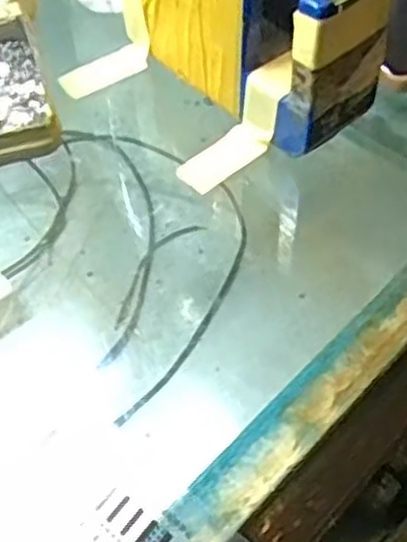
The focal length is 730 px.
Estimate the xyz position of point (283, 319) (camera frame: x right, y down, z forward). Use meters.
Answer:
(0.054, 0.033, 0.486)

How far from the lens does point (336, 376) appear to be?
0.902ft

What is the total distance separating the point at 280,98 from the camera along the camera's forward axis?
0.32 metres

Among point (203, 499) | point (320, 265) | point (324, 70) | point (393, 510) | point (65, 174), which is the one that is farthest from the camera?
point (393, 510)

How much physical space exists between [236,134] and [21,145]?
0.325ft

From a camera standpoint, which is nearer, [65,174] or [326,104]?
[326,104]

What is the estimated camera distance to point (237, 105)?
1.142 feet

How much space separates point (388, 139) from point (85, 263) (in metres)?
0.26

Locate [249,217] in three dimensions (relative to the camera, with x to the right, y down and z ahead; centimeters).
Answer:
(3.4, -3.9, 53.9)

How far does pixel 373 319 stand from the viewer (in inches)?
11.46

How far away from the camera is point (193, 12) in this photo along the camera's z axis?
337mm

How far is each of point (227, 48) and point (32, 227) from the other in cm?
26.6

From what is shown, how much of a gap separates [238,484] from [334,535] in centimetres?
79.8

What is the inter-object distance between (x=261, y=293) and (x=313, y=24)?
9.71 inches

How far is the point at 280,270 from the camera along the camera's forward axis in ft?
1.68

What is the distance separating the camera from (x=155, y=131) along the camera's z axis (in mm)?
602

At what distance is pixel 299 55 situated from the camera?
11.58 inches

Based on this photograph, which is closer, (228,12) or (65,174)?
(228,12)

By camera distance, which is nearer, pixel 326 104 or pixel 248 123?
pixel 326 104

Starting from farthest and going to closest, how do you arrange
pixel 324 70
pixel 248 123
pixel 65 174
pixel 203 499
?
pixel 65 174 > pixel 248 123 > pixel 324 70 > pixel 203 499

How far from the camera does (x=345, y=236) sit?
1.753ft

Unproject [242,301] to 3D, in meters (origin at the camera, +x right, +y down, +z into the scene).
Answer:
(0.027, 0.021, 0.500)
